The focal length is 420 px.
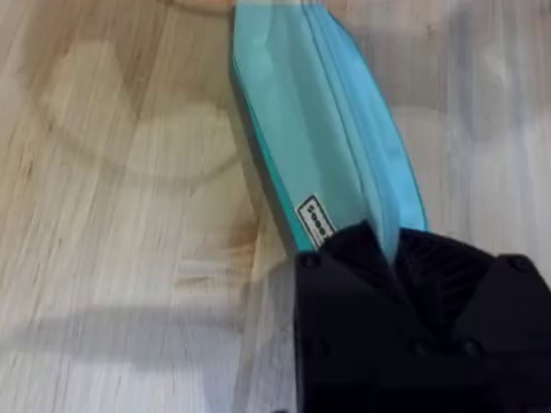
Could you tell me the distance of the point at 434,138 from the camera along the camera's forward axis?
331 mm

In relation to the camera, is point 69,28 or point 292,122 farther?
point 69,28

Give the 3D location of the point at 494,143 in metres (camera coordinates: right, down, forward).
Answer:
(0.180, -0.051, 0.340)

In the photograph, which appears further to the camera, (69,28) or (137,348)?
(69,28)

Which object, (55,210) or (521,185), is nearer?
(55,210)

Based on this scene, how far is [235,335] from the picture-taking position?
0.846 feet

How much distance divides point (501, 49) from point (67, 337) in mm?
412

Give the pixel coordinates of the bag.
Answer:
(317,126)

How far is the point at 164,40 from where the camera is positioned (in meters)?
0.316

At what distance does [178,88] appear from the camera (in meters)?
0.305

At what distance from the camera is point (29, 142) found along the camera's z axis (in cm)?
27.4

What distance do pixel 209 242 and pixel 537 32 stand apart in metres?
0.366

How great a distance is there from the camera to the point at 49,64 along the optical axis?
0.294 metres

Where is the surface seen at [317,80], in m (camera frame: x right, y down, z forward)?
(0.022, -0.064, 0.213)

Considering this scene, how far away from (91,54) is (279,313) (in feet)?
0.735

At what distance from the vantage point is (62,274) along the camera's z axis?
25.2 cm

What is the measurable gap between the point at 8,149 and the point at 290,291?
202 millimetres

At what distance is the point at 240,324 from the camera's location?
0.260 meters
